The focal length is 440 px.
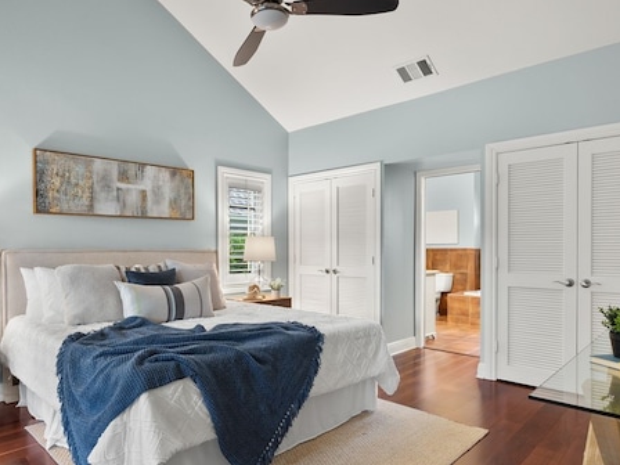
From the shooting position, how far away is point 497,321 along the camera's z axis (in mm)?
4198

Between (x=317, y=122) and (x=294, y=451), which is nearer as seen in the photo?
(x=294, y=451)

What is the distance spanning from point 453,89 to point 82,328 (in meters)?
3.91

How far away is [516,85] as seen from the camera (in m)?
4.15

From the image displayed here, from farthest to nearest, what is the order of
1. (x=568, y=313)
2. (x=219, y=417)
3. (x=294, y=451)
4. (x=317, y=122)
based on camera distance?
1. (x=317, y=122)
2. (x=568, y=313)
3. (x=294, y=451)
4. (x=219, y=417)

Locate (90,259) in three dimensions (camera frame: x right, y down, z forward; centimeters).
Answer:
(-193, 24, 370)

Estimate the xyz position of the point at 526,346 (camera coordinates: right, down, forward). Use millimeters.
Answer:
(1866, 1003, 4069)

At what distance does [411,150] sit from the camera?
15.7 ft

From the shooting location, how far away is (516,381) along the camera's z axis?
4.08m

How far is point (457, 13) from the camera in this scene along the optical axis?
12.3 feet

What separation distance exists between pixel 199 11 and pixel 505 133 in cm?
312

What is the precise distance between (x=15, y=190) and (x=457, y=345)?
500 cm

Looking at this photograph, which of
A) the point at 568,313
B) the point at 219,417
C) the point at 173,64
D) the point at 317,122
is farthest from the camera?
the point at 317,122

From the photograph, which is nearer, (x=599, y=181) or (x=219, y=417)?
(x=219, y=417)

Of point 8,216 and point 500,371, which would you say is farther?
point 500,371

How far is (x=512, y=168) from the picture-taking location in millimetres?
4159

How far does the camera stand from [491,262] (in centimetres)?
424

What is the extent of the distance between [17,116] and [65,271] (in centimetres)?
137

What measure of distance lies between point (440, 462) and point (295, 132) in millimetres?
4315

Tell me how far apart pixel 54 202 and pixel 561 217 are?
13.9 feet

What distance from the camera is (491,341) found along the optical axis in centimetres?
421

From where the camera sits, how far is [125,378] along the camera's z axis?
183 cm

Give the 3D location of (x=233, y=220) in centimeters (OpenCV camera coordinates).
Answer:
(-93, -14, 522)
